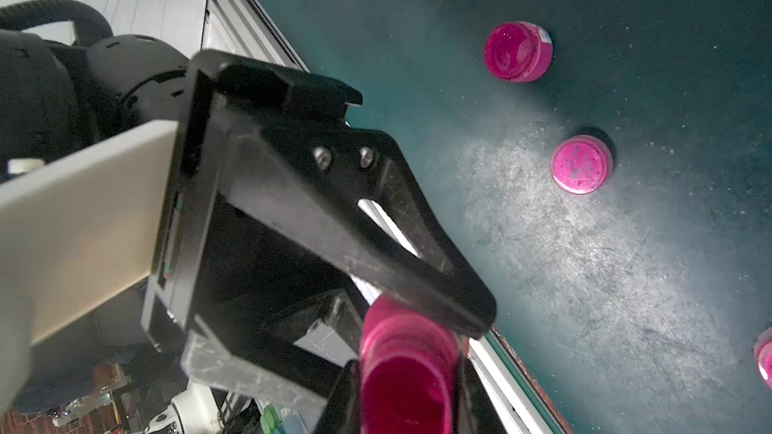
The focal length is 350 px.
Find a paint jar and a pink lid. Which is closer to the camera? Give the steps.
Paint jar: at (410, 351), depth: about 8.1 cm
Pink lid: at (583, 157), depth: about 20.9 cm
Depths: 8.1 < 20.9
Closer: paint jar
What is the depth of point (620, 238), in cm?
21.2
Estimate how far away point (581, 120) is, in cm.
21.6
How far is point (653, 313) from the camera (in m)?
0.206
